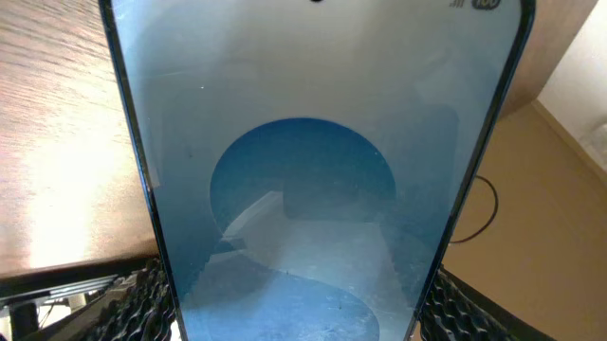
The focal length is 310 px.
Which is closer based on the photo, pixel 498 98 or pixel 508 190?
pixel 498 98

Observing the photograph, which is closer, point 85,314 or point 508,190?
point 85,314

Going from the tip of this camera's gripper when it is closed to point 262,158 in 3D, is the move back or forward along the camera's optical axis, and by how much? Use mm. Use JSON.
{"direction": "back", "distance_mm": 24}

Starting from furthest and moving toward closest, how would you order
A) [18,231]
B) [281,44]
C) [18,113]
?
1. [18,231]
2. [18,113]
3. [281,44]

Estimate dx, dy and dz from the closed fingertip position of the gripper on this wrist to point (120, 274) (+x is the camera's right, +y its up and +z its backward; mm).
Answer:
(-281, -125, -375)

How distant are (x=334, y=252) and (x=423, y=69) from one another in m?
0.05

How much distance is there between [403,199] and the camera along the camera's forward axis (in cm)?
7.5

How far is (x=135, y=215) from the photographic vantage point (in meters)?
0.35

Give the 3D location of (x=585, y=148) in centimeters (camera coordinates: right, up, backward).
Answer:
(67.6, 5.5, -73.1)

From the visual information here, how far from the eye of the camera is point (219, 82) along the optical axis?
0.06m

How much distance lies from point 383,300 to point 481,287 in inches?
33.89

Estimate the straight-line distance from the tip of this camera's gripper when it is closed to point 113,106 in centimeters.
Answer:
18.3

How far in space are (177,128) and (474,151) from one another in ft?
0.22

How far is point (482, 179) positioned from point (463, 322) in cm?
87.6

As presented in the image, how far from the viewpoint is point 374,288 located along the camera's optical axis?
0.291 feet

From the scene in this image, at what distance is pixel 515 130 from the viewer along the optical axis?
82.0 centimetres

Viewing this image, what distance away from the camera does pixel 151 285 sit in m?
0.08

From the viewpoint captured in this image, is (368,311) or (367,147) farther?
(368,311)

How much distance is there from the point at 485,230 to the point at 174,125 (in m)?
0.91

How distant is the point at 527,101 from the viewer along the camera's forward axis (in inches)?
31.05

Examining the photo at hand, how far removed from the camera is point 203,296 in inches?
3.57

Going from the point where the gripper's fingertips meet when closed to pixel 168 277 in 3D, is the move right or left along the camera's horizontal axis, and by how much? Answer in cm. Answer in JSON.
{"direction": "left", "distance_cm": 3.7}

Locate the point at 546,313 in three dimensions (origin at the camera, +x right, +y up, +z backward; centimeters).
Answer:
(57.5, -33.7, -72.2)

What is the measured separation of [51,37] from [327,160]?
0.539 ft

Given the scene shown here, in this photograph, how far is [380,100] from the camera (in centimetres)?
6.3

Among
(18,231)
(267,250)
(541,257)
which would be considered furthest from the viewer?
(541,257)

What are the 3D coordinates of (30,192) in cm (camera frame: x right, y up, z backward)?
(-21.6, -1.7, -24.0)
